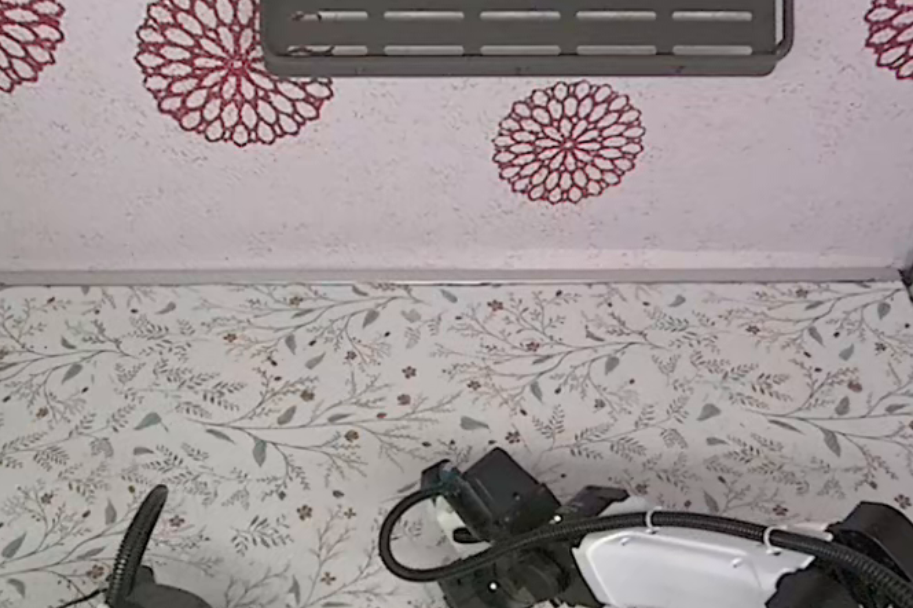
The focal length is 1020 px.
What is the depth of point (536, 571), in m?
0.708
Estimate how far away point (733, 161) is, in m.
1.164
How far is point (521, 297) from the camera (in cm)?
122.8
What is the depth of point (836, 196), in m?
1.205
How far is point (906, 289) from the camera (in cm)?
125.3
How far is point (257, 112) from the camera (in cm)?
111.0
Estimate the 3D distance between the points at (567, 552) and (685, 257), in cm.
68.2
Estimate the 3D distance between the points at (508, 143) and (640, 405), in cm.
32.6
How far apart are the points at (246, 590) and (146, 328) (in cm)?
36.7
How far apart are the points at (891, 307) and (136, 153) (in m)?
0.896
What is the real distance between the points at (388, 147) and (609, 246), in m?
0.314
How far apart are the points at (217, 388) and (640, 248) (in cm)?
54.7
